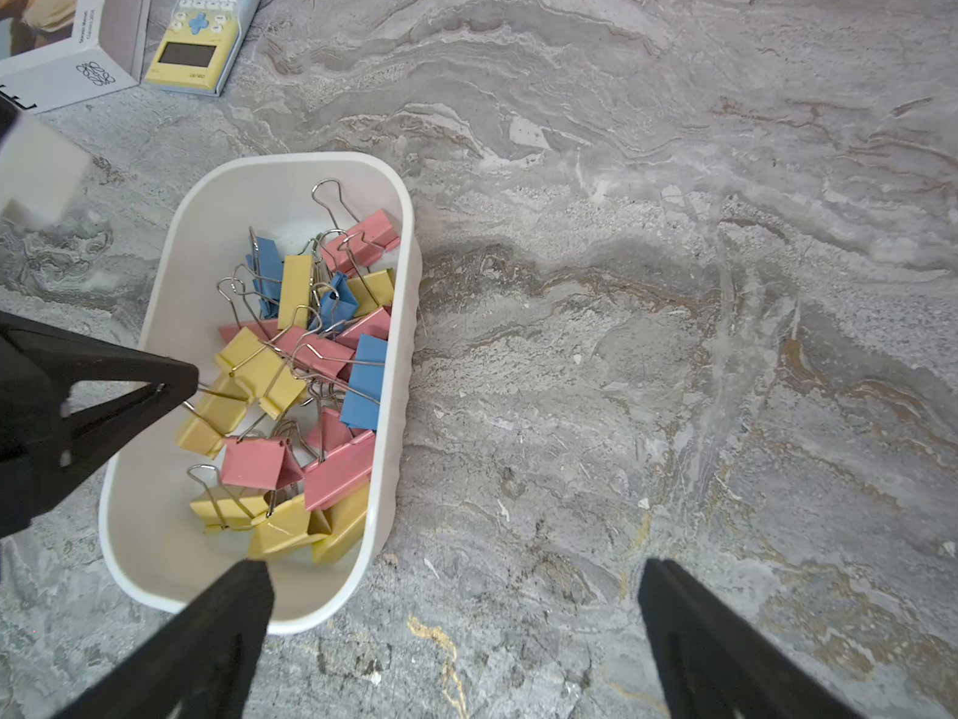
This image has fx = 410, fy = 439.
Printing this photo line by line beginning at the top, would the yellow clip near <345, 514> start printing later than the blue binder clip near <366, 382>?
yes
Counting pixel columns from the left edge, does the shallow white plastic storage box near <167, 560> come before the middle column?
yes
With respect to the yellow clip near <345, 514>, does a leftward slide of the gripper in the camera image move it toward it or away from it?
toward it
